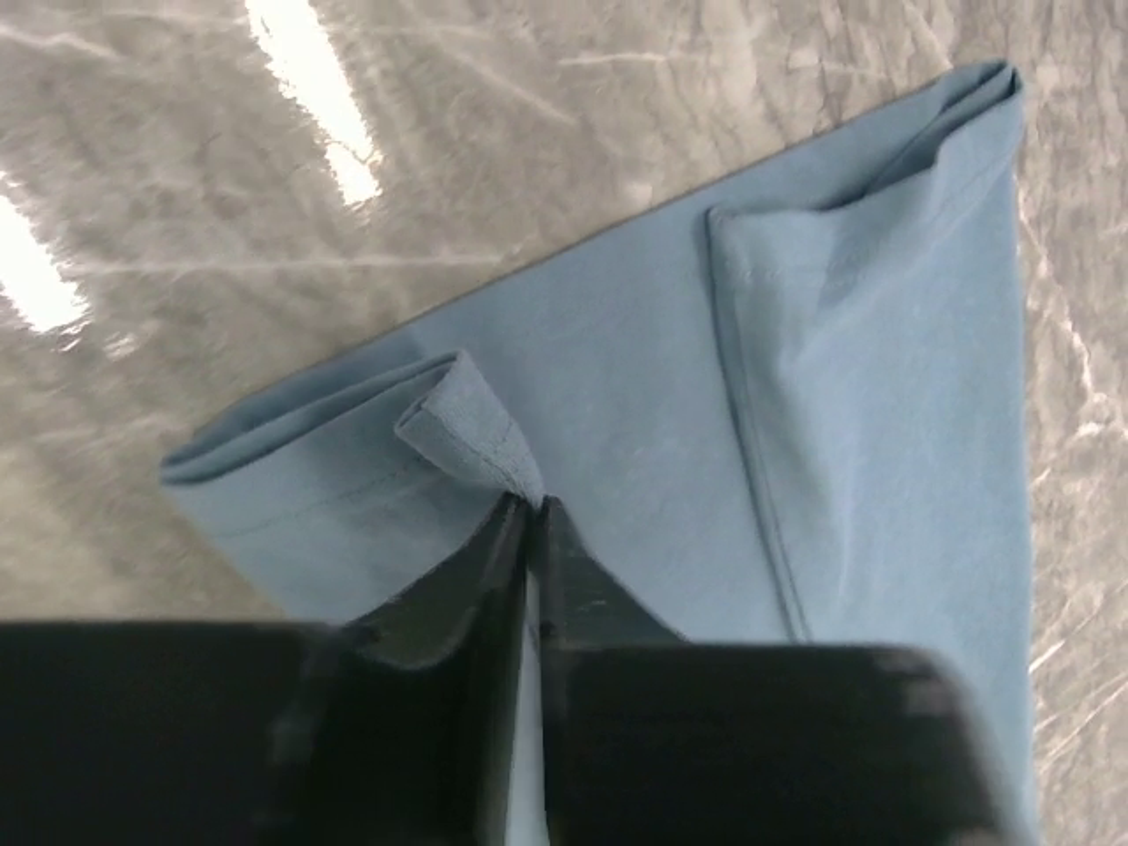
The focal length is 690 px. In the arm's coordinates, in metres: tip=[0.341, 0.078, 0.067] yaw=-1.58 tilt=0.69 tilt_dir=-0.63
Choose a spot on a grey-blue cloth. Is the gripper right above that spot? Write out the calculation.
Grey-blue cloth: pixel (762, 383)
Going straight down, the gripper lands at: (486, 460)
Error right in the image ≈ 0.103 m
Error up in the image ≈ 0.004 m
Image right, in the arm's axes = (cos(yaw), sin(yaw)) = (cos(-1.58), sin(-1.58)) = (-0.009, -1.000)
Image up, in the arm's axes = (-sin(yaw), cos(yaw)) = (1.000, -0.009)
Move = error right · image right + error up · image up = 0.103 · (-0.009, -1.000) + 0.004 · (1.000, -0.009) = (0.003, -0.103) m
Goal = tip + move = (0.341, 0.078) + (0.003, -0.103) = (0.344, -0.025) m
Length of the move = √(0.003² + (-0.103)²) = 0.103 m
Lined up (within 0.02 m)? 0.103 ≥ 0.02, so no
